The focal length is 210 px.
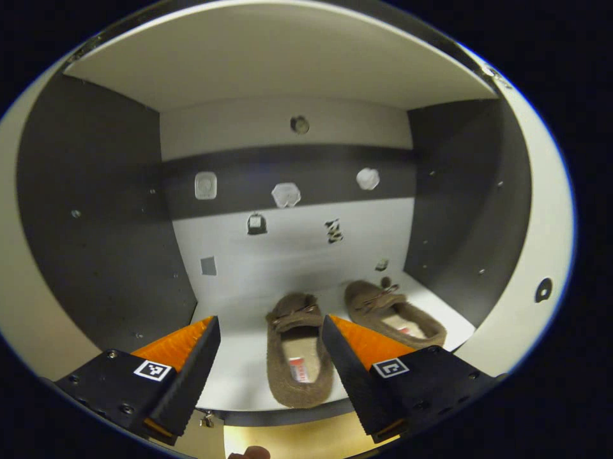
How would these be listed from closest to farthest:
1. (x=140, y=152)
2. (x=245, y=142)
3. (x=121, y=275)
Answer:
(x=121, y=275)
(x=140, y=152)
(x=245, y=142)

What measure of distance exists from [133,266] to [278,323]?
8.05 inches

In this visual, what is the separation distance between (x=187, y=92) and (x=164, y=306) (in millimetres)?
363

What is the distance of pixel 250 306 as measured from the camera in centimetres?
36.8

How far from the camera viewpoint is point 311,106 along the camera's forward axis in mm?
305

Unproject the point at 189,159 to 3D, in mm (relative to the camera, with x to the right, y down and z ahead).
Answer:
(-191, -139, 285)

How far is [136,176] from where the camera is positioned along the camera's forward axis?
0.186 meters

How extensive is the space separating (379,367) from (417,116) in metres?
0.475

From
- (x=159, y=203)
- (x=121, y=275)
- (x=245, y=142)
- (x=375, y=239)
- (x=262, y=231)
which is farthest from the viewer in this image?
(x=375, y=239)

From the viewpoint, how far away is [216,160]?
29.9 cm

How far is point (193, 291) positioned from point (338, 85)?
0.518 metres

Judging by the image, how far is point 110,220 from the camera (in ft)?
0.433

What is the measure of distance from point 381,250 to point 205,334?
403 millimetres

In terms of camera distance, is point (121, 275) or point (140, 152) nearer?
point (121, 275)

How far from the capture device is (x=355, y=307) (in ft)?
1.002

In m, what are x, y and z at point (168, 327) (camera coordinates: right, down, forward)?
(-0.189, 0.162, 0.209)

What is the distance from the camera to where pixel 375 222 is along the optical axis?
0.405 metres

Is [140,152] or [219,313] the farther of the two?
[219,313]

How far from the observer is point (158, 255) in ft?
0.777

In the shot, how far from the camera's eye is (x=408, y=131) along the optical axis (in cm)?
35.9

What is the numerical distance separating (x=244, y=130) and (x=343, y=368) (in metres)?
0.367

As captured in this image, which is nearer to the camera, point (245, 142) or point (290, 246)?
point (245, 142)

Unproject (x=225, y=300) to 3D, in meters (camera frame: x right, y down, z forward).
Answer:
(-0.167, 0.172, 0.381)
